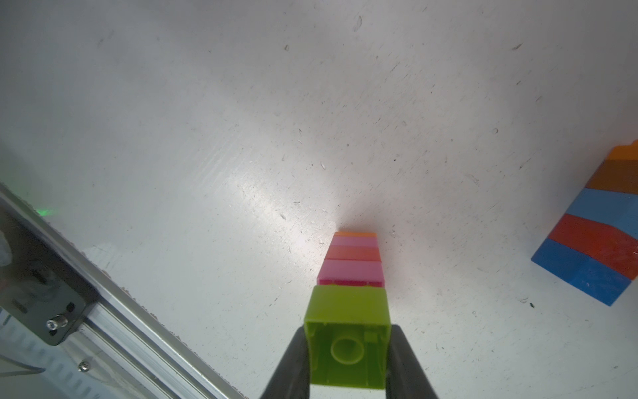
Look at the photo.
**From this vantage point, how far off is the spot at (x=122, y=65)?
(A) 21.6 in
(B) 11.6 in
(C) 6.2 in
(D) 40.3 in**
C

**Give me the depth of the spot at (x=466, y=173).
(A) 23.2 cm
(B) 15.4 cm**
B

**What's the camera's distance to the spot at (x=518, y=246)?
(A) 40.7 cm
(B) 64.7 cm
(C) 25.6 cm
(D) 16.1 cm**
D

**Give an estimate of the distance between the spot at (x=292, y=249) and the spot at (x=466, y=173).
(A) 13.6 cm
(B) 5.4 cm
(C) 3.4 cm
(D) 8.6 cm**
A

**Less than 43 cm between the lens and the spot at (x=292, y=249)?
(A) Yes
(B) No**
A

